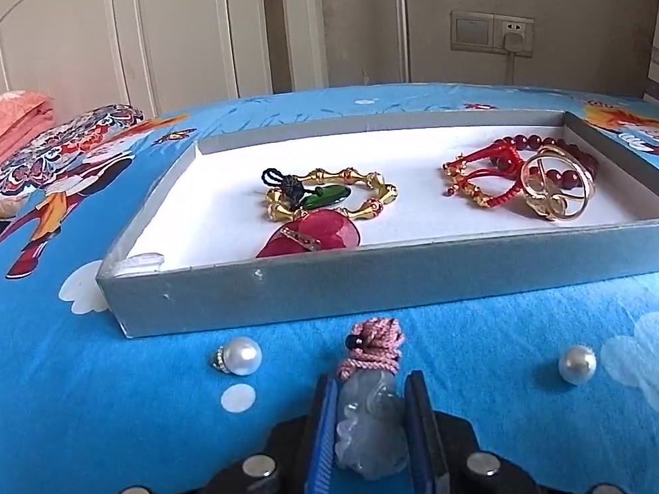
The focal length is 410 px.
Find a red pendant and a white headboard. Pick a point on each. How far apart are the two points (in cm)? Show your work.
Red pendant: pixel (318, 231), depth ≈ 16.9 cm
White headboard: pixel (110, 11), depth ≈ 68.5 cm
Offset across the image ≈ 89.2 cm
Depth offset = 68.5 - 16.9 = 51.6 cm
Total distance = √(offset across the image² + depth offset²) = √(89.2² + 51.6²) = 103.0 cm
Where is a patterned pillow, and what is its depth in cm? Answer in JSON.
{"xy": [54, 149], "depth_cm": 51.8}
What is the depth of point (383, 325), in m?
0.135
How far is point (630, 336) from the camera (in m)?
0.144
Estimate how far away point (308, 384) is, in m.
0.138
